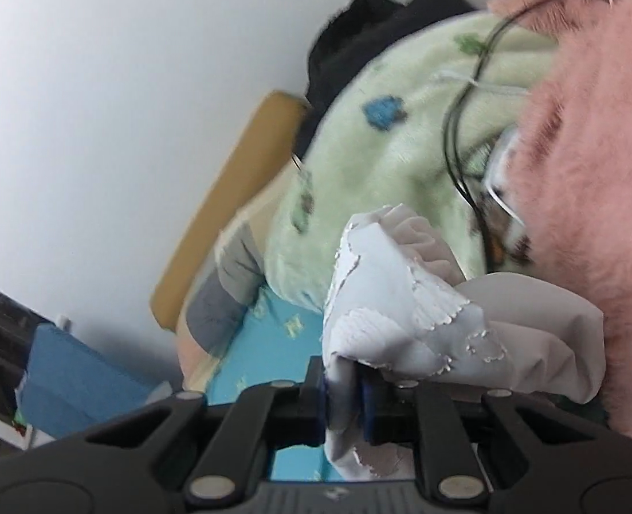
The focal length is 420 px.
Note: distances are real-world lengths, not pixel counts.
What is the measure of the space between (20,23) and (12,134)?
1.217ft

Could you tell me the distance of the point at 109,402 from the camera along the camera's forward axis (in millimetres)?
1391

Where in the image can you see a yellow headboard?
[228,206]

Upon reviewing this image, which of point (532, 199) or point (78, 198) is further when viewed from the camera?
point (78, 198)

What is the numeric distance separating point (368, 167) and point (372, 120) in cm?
5.5

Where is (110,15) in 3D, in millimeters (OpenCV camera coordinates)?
(-629, -723, 1029)

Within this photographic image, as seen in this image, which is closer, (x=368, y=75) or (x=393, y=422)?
(x=393, y=422)

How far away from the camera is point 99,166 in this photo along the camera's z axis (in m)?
1.231

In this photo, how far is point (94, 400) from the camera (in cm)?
139.0

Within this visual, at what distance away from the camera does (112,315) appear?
1.472 meters

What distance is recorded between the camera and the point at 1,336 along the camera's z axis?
1534mm

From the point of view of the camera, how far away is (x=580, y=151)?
208 mm

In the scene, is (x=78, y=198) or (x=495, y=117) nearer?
(x=495, y=117)

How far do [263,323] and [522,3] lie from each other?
780 millimetres

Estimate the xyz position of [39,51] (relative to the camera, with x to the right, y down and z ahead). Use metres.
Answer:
(-0.878, -0.638, 1.019)

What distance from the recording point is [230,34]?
113.5 centimetres

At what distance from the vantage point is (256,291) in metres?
1.019

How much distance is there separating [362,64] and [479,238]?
0.374m
